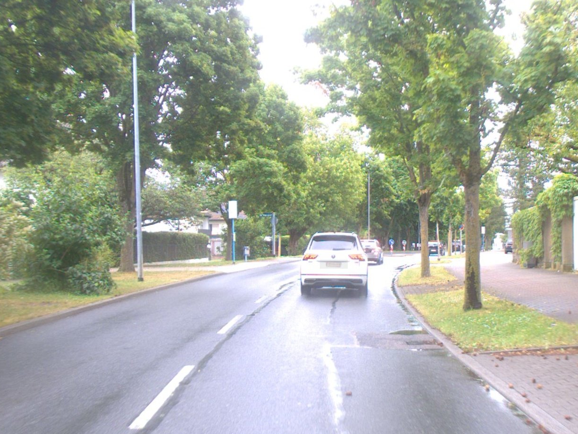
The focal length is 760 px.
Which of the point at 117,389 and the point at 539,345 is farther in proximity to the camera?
the point at 539,345

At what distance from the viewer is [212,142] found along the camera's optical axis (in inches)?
1215

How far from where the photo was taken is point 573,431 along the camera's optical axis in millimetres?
6070

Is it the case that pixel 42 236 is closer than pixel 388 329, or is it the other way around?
pixel 388 329

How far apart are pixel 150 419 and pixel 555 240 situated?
20.0 m

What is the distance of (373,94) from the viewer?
26.8 metres

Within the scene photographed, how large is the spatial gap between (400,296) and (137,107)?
9831 mm

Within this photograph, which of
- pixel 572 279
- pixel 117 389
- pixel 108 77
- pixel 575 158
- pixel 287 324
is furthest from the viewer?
pixel 575 158

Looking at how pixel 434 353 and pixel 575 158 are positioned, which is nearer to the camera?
pixel 434 353

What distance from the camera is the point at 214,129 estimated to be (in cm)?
2831

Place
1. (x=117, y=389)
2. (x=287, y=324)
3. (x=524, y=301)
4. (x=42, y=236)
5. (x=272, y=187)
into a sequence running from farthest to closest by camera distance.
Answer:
(x=272, y=187)
(x=42, y=236)
(x=524, y=301)
(x=287, y=324)
(x=117, y=389)

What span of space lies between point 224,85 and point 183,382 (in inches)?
860

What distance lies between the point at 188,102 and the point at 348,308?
14.3 metres

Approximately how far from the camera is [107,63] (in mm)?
12892

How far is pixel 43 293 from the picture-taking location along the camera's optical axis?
18.5m

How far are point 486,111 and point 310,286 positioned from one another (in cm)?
811

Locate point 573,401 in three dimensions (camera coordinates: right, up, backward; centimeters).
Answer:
(271, -167, -709)

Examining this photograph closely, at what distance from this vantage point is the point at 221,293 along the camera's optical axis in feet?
70.2

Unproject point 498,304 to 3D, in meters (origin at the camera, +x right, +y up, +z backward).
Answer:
(4.27, -1.69, -15.27)

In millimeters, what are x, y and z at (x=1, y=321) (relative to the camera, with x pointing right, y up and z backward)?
(-4920, -1706, -13279)

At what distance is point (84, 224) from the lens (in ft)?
64.3

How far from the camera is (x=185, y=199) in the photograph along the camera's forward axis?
4113cm

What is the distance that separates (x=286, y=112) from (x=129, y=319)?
34.3 m
